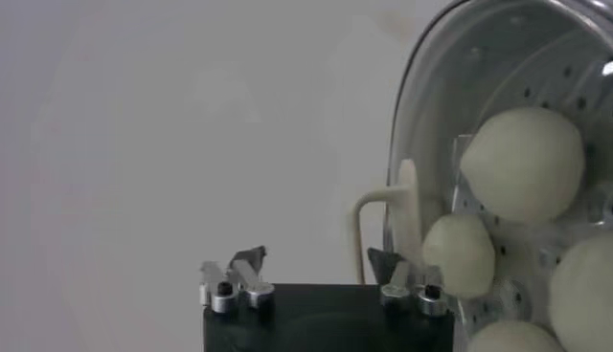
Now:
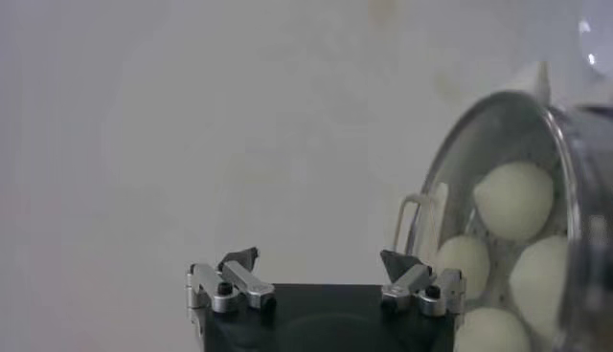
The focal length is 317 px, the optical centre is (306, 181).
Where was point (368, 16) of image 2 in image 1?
out of view
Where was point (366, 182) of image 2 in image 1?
[316, 167]
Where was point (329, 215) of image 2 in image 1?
[290, 223]
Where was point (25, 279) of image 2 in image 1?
out of view
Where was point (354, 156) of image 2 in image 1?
[291, 142]
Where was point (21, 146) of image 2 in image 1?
out of view
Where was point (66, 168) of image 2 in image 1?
out of view
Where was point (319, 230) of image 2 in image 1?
[284, 244]
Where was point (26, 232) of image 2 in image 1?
out of view
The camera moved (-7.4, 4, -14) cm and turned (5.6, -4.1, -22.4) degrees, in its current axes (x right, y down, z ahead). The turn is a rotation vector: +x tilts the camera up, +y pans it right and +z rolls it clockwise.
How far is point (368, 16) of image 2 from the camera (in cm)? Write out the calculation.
In image 1: out of view, so can't triangulate
Estimated depth: about 66.4 cm
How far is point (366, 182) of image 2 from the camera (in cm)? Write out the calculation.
In image 1: (316, 167)
Lens distortion: small
Without the rotation = (316, 167) rotated by (-5.6, 4.1, 22.4) degrees = (337, 207)
Shift in x = 337 - 366 = -29 px
Pixels from centre = 337 - 306 = 31 px
Depth = (focal length * move right - pixels from centre * move ahead) / shift = (317 * (-7.4) - 31 * (-14)) / (-29) = (-2345.8 - (-434)) / (-29) = -1911.8 / (-29) = 65.9 cm
